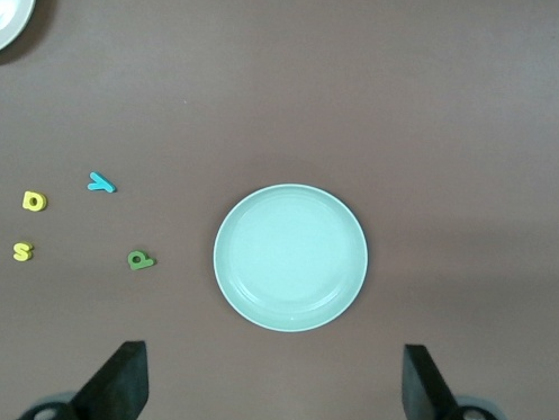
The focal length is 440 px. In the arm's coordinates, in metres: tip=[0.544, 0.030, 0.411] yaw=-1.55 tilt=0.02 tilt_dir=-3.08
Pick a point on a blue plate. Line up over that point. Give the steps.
Blue plate: at (290, 247)
Going straight down, the gripper lands at: (295, 199)
Offset right in the picture ≈ -0.007 m
Offset up in the picture ≈ -0.065 m
Picture right, in the arm's axes = (cos(yaw), sin(yaw)) = (cos(-1.55), sin(-1.55)) = (0.021, -1.000)
Picture up, in the arm's axes = (-sin(yaw), cos(yaw)) = (1.000, 0.021)
Move = offset right × picture right + offset up × picture up = -0.007 × (0.021, -1.000) + (-0.065) × (1.000, 0.021) = (-0.065, 0.006) m
New position = tip + move = (0.544, 0.030) + (-0.065, 0.006) = (0.479, 0.036) m
Distance to move = √((-0.065)² + 0.006²) = 0.065 m
Lined up before moving (within 0.02 m)? 0.065 ≥ 0.02, so no
